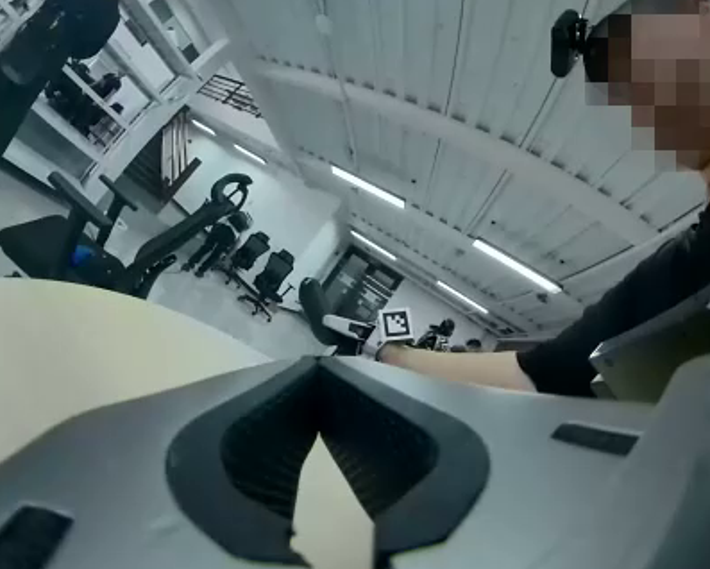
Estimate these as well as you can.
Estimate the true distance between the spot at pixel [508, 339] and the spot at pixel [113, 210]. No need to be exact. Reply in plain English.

The distance of the spot at pixel [508, 339] from the spot at pixel [113, 210] is about 7.0 m.

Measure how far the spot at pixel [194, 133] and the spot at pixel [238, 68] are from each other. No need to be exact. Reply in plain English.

The spot at pixel [194, 133] and the spot at pixel [238, 68] are 3.5 m apart.

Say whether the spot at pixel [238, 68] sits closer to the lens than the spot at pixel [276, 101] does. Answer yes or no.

Yes.

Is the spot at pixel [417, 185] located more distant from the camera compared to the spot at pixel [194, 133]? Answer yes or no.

No.

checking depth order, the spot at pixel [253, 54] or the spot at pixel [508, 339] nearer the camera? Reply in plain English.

Looking at the spot at pixel [253, 54] and the spot at pixel [508, 339], the camera sits closer to the spot at pixel [253, 54].

